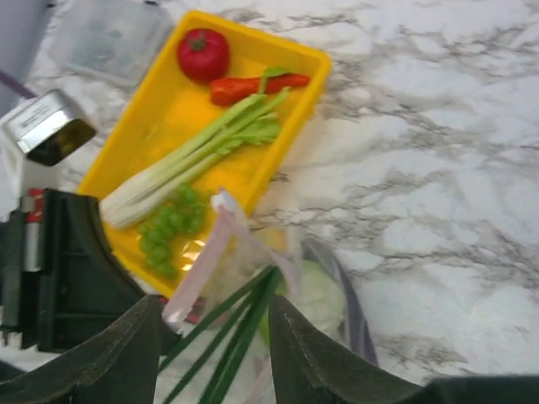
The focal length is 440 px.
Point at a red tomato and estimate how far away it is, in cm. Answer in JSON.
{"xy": [204, 51], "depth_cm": 61.2}
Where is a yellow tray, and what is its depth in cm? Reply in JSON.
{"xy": [169, 109], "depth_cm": 68.3}
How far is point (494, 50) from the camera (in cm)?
54.7
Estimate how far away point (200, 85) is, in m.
0.663
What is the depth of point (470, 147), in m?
0.531
